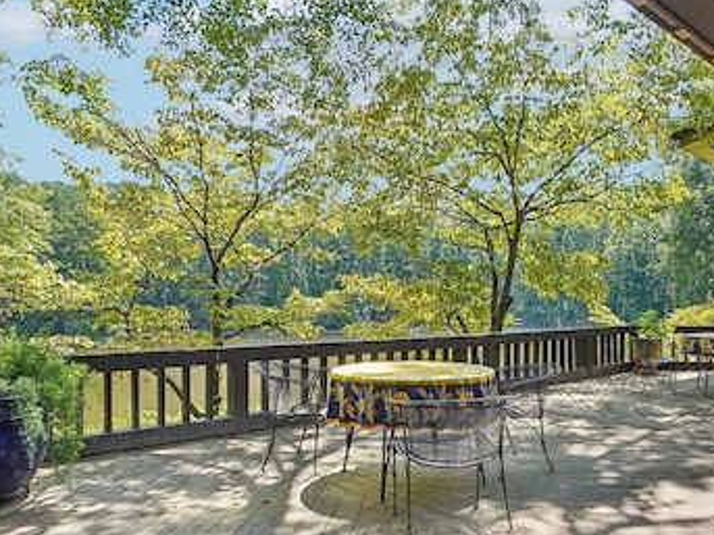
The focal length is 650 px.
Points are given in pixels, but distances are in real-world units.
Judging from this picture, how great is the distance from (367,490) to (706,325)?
26.5 feet

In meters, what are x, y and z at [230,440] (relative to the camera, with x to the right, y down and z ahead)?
(-0.96, 1.36, 5.25)

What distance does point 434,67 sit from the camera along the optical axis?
27.4 ft

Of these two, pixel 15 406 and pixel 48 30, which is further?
pixel 48 30

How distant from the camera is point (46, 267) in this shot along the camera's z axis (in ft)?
27.4

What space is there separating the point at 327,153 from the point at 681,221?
12.9 meters

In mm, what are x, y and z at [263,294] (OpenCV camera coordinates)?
(-1413, 440, 10562)

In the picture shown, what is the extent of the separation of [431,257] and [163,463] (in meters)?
6.21

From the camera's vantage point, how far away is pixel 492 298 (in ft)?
32.0

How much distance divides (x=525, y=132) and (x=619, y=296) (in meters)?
19.1

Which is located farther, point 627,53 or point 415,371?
point 627,53

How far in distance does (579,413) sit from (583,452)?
158 cm

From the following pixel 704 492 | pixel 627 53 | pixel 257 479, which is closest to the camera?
pixel 704 492

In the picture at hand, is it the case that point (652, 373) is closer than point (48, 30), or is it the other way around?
point (48, 30)

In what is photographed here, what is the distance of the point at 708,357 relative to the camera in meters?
6.84

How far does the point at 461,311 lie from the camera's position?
388 inches

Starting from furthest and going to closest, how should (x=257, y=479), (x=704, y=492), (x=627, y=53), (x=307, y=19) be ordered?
(x=627, y=53), (x=307, y=19), (x=257, y=479), (x=704, y=492)

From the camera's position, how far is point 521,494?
11.8 ft

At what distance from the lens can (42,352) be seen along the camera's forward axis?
3.96 m

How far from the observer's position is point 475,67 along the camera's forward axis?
836 centimetres

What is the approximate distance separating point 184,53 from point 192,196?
1.85 m

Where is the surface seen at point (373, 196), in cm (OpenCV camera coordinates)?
(27, -97, 904)

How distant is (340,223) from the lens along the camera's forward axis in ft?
30.7
